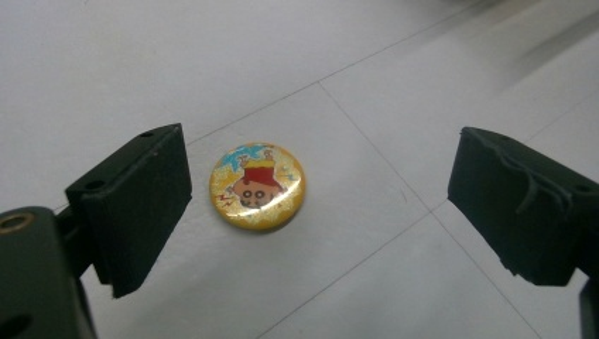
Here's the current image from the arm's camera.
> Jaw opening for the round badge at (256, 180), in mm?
roughly 42 millimeters
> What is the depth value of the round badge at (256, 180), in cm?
roughly 13.9 centimeters
